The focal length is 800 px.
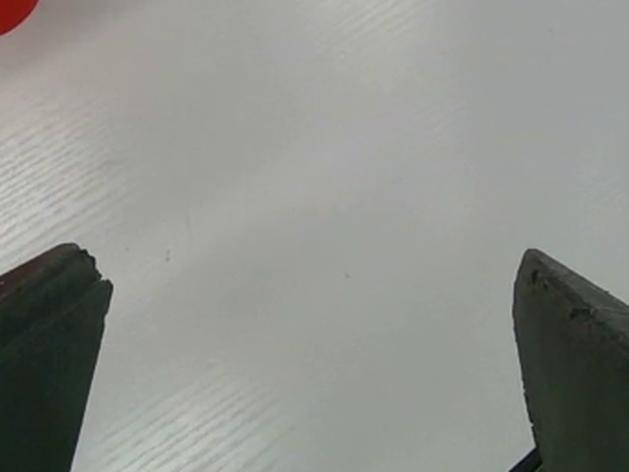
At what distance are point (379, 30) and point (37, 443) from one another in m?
0.338

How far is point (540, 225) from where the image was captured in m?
0.443

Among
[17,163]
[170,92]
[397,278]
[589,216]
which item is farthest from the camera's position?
[589,216]

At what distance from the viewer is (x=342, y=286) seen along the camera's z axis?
0.405m

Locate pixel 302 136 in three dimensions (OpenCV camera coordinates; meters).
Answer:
(-0.006, -0.051, 0.402)

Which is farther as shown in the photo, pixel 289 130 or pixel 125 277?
pixel 289 130

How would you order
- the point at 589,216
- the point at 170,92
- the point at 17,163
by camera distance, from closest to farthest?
the point at 17,163, the point at 170,92, the point at 589,216

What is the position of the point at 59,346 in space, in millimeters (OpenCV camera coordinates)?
(-41, 17, 129)

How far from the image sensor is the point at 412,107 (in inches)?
16.63

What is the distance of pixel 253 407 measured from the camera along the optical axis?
0.388 meters

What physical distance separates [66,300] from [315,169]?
27.9 cm

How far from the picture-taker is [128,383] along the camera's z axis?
37.0cm

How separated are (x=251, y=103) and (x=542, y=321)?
28.7 cm

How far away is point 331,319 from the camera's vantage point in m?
0.402

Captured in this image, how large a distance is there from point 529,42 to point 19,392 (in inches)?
15.57

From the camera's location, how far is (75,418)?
13.8 cm

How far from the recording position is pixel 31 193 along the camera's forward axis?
1.182 feet

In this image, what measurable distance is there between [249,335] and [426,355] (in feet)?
0.313

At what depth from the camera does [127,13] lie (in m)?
0.377

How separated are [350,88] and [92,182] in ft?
0.456

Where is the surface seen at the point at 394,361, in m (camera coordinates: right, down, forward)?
(0.041, 0.063, 0.411)

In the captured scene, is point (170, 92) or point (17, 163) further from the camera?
point (170, 92)
